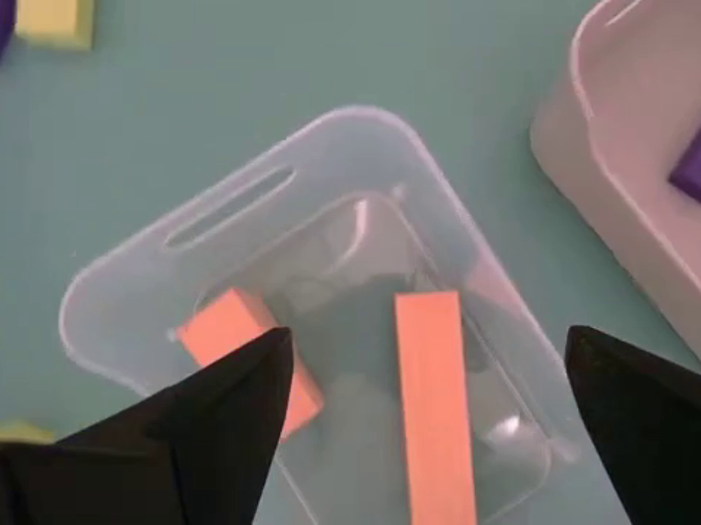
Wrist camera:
**Question:** Suppose the yellow cube at (53, 21) were carried across to the other side of the gripper. Would the gripper then be to the right of it, as the camera sees it?
**Answer:** No

**Question:** Would the yellow cube at (53, 21) appear on the right or left if this photo were shown unmirrored?
**Answer:** Left

